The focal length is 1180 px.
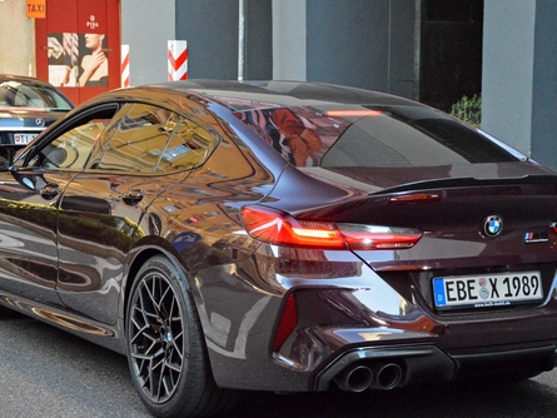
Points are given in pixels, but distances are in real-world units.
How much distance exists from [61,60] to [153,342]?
30002 mm

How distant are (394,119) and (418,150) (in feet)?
1.25

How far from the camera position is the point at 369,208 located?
4350mm

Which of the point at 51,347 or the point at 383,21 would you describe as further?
the point at 383,21

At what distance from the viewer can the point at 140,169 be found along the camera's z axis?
538 cm

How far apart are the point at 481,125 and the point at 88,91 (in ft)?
76.0

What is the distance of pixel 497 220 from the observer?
4.53 meters

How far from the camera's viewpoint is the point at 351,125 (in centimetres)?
514

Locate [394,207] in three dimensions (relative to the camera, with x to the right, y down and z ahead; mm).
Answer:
(429, -7, 4362)

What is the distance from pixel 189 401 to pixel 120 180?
117 centimetres

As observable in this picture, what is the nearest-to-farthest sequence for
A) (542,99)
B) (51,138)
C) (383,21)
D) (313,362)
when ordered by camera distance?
(313,362)
(51,138)
(542,99)
(383,21)

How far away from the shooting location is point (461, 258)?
4.44m

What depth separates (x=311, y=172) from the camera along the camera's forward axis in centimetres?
464

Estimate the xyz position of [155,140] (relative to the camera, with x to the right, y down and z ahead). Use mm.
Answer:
(-562, -313, 5431)

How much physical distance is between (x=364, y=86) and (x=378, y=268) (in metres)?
12.1

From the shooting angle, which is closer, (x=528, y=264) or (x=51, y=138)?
(x=528, y=264)

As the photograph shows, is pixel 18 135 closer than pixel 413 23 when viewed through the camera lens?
Yes

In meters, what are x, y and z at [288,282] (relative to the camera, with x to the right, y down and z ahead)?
(0.04, 0.27, 4.32)

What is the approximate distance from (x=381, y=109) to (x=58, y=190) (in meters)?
1.65

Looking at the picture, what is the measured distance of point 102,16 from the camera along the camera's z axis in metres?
34.8

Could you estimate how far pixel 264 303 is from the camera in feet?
14.4

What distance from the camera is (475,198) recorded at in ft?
14.7

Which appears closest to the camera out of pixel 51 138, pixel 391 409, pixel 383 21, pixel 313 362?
pixel 313 362
